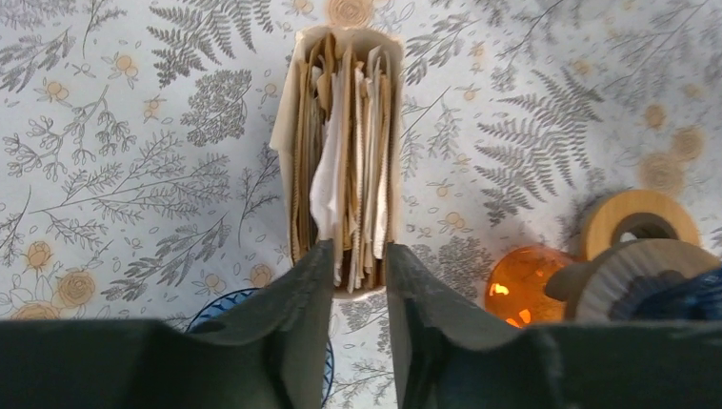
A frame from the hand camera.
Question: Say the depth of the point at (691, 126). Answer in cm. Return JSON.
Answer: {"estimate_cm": 36.8}

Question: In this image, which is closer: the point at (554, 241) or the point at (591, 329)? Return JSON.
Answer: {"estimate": "point at (591, 329)"}

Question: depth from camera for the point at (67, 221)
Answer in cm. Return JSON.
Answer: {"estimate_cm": 32.5}

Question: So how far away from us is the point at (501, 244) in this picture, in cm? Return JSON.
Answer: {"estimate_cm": 34.7}

